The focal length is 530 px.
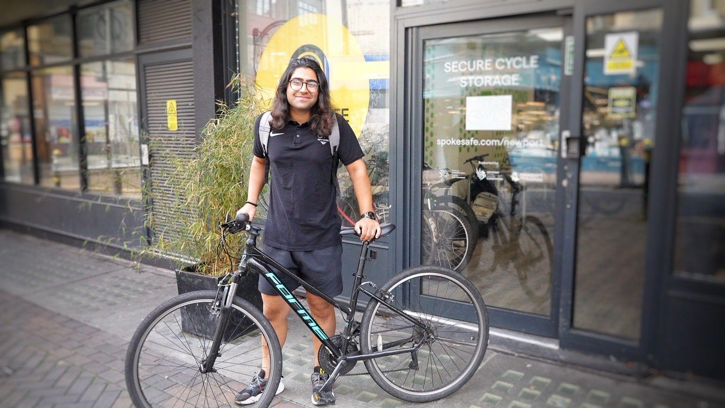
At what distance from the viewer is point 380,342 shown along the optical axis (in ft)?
9.69

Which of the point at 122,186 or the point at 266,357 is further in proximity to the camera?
the point at 122,186

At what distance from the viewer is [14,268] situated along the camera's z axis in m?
6.44

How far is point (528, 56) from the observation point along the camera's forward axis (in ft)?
11.7

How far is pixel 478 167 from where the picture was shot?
12.7ft

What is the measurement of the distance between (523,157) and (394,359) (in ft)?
5.28

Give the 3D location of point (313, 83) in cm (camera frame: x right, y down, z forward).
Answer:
(-26, -64, 284)

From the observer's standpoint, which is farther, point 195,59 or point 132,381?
point 195,59

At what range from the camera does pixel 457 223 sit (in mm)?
4043

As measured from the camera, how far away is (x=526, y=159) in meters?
3.64

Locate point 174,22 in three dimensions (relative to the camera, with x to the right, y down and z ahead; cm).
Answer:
(-202, -195, 574)

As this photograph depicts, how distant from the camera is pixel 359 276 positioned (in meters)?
2.87

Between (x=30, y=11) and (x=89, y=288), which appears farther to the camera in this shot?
(x=30, y=11)

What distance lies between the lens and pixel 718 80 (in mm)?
2461

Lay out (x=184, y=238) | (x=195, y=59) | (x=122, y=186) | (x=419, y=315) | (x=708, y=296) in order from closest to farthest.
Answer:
1. (x=708, y=296)
2. (x=419, y=315)
3. (x=184, y=238)
4. (x=195, y=59)
5. (x=122, y=186)

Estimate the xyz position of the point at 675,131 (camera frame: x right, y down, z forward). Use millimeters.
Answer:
(1549, -358, 2646)

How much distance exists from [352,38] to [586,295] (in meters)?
2.75

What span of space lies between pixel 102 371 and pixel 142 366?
61 centimetres

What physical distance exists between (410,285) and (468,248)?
78cm

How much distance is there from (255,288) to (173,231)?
0.78 m

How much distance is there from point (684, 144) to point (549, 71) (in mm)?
1086

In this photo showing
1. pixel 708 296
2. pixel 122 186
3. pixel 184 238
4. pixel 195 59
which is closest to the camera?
pixel 708 296

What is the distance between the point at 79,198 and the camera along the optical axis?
728 centimetres
